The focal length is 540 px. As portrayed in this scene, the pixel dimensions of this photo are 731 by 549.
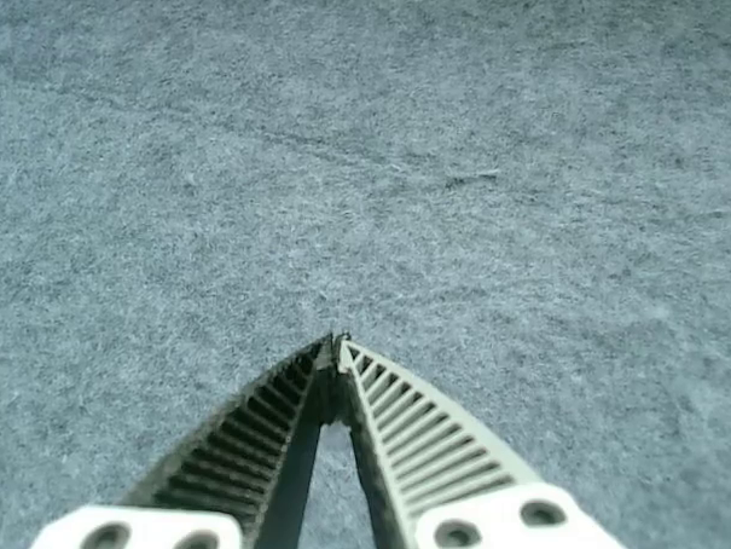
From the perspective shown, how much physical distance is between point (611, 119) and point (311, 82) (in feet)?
0.43

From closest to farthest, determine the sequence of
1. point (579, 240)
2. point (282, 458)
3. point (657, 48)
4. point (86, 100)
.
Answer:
point (282, 458), point (579, 240), point (657, 48), point (86, 100)

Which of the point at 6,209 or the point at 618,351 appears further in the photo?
the point at 6,209

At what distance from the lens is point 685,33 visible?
0.778 ft

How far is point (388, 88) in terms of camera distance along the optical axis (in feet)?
0.80

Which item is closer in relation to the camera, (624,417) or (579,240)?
(624,417)

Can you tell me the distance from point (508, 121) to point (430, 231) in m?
0.06

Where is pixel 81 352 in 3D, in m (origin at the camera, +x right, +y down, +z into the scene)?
(-0.108, 0.030, 0.209)

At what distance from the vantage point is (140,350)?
0.677 ft

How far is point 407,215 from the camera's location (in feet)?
0.71

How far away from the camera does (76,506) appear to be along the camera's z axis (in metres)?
0.18

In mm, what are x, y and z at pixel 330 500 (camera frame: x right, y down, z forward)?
(-11, 72, 176)

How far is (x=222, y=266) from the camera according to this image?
21.7 centimetres

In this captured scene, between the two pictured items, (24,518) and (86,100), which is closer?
(24,518)

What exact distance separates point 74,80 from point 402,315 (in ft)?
0.68

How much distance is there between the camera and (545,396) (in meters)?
0.18

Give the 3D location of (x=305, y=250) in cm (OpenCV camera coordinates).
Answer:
(-2.4, -0.9, 21.5)

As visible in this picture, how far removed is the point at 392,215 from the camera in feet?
0.71

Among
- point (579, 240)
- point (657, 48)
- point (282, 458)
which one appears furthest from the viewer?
point (657, 48)

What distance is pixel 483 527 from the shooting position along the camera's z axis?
0.07 metres

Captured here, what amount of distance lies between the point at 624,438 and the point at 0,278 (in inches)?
9.61

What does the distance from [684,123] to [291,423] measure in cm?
20.3

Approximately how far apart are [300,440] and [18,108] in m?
0.26
